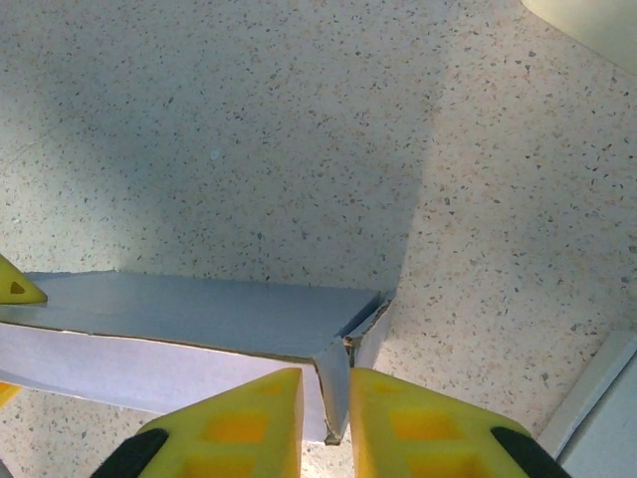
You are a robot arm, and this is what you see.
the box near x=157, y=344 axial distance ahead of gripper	0.9 in
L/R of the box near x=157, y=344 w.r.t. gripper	left
